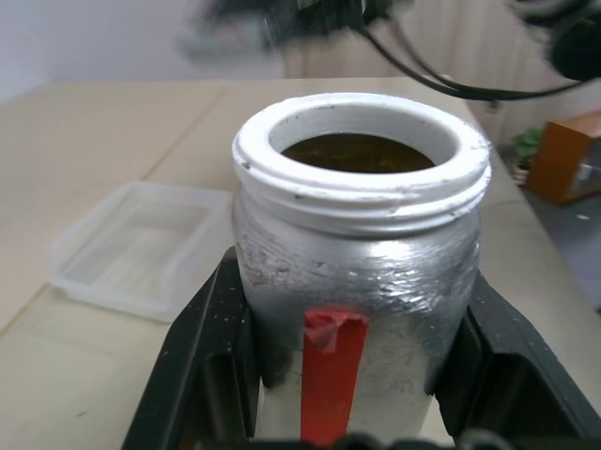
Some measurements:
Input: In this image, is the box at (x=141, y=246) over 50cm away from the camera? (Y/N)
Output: N
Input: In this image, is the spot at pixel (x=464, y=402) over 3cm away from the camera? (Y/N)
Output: Y
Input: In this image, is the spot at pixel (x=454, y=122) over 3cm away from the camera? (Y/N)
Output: Y
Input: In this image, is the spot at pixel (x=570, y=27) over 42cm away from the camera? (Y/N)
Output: N
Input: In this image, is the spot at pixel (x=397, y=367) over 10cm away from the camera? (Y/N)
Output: N
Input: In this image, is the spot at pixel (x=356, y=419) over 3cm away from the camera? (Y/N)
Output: Y
